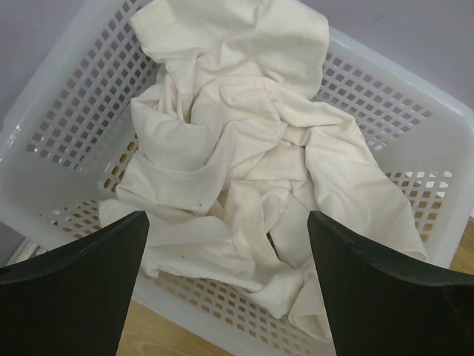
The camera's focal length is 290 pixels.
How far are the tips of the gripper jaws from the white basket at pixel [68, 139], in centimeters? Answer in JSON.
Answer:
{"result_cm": 19.2}
